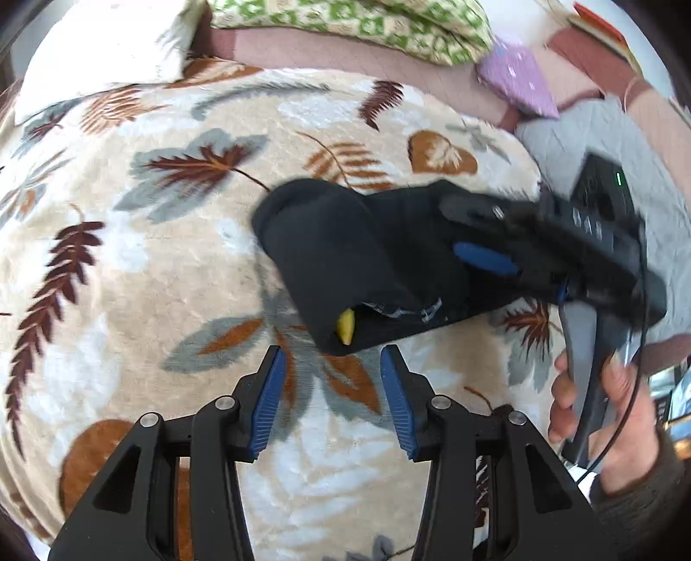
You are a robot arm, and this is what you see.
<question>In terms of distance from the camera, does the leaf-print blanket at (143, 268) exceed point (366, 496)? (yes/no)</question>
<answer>Yes.</answer>
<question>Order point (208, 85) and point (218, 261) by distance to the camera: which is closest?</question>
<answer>point (218, 261)</answer>
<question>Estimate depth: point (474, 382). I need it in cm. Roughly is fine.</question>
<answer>19</answer>
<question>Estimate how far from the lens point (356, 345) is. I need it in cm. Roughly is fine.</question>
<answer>17</answer>
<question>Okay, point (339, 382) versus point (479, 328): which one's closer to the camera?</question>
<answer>point (339, 382)</answer>
